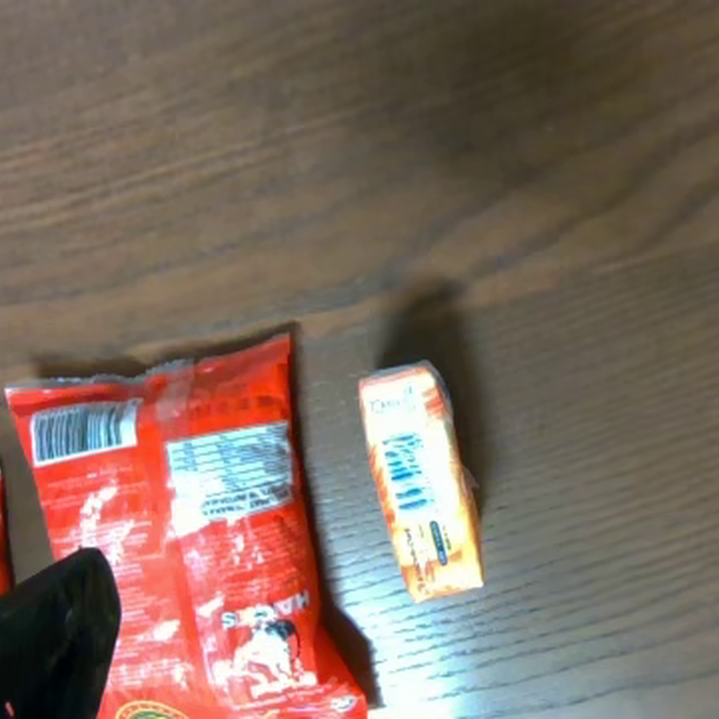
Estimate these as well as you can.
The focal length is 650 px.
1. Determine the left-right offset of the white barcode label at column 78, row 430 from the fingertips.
The left/right gap between the gripper fingers and the white barcode label at column 78, row 430 measures 12.7 centimeters left.
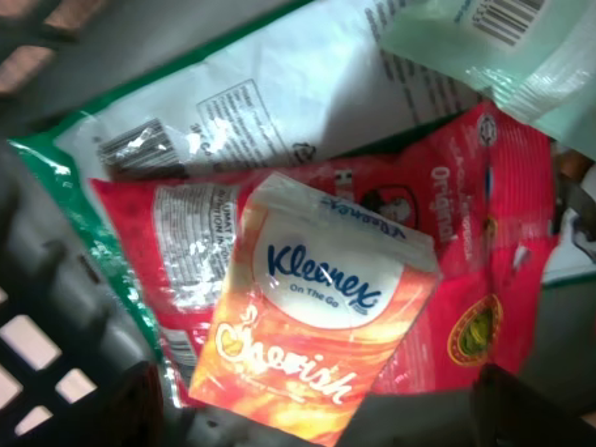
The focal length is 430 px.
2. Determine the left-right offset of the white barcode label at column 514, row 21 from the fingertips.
The left/right gap between the gripper fingers and the white barcode label at column 514, row 21 measures 5.3 centimeters right.
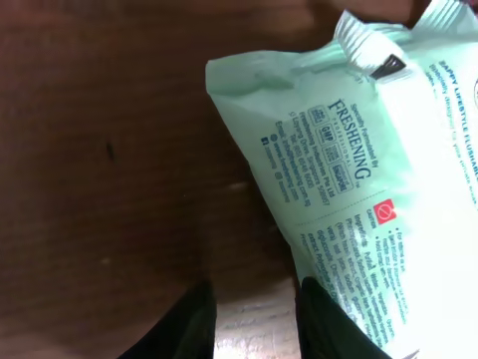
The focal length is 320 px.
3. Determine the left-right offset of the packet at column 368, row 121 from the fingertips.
The left/right gap between the gripper fingers and the packet at column 368, row 121 measures 3.1 centimeters right.
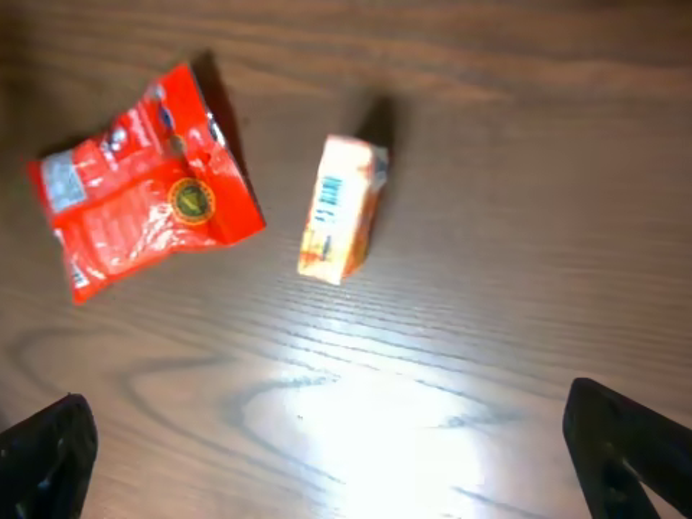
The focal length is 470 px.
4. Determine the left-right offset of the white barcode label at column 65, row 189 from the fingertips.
The left/right gap between the gripper fingers and the white barcode label at column 65, row 189 measures 17.1 centimeters left.
